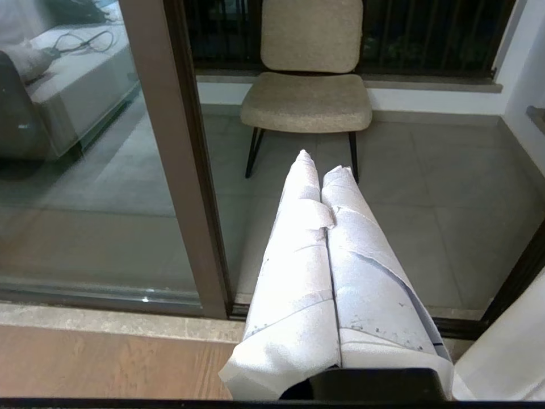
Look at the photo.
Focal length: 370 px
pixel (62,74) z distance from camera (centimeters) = 79
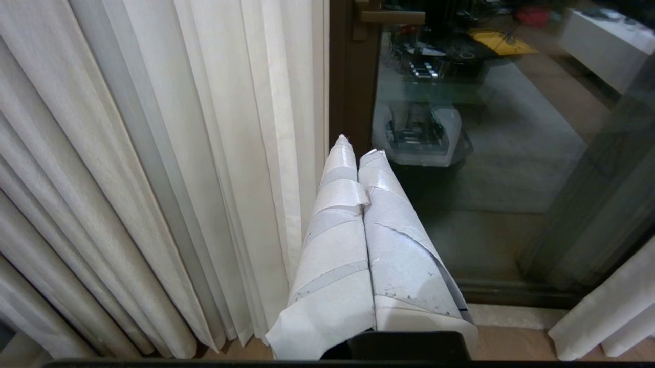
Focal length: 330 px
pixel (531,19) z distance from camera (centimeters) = 65
